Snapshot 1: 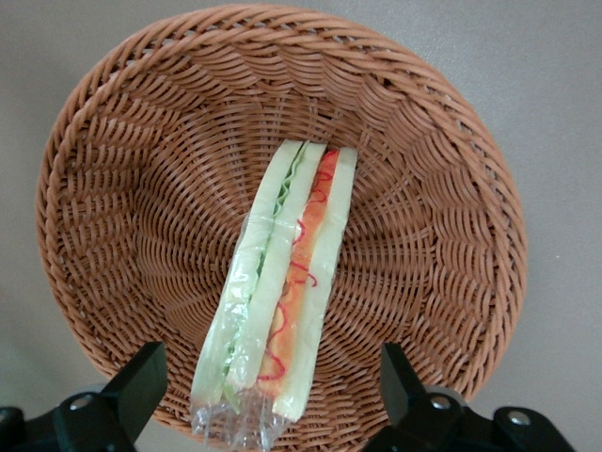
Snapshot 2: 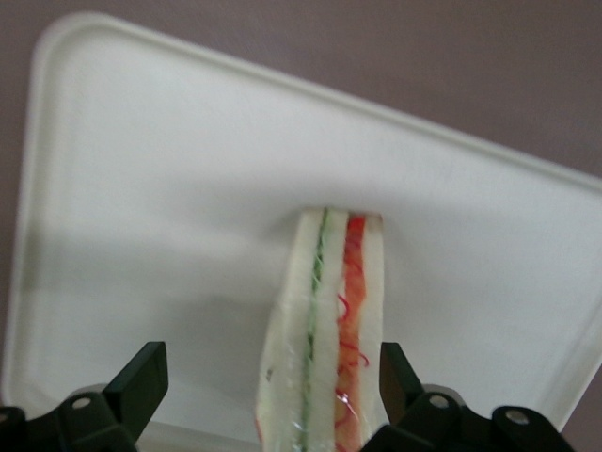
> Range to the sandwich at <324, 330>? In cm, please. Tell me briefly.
Somewhere near 17.1 cm.
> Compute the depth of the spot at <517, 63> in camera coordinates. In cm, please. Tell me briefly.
I'd estimate 20.3 cm.
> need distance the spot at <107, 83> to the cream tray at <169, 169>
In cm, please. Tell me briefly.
It comes to 5.6 cm.
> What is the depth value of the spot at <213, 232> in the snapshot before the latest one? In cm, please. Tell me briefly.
Its depth is about 25.9 cm.
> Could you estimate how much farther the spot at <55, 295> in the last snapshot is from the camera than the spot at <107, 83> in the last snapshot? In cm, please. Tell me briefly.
I'd say 3.3 cm.
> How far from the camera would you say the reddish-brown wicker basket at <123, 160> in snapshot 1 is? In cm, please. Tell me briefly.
It's about 24.0 cm away.
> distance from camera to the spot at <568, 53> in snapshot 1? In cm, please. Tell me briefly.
The camera is 19.8 cm from the spot at <568, 53> in snapshot 1.
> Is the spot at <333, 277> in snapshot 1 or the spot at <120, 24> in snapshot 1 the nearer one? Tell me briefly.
Closer: the spot at <333, 277> in snapshot 1
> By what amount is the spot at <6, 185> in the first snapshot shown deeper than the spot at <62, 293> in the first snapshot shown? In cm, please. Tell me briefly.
Something like 5.5 cm.
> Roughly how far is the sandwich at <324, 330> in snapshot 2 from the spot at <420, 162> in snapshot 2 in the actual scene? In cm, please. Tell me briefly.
roughly 11.5 cm
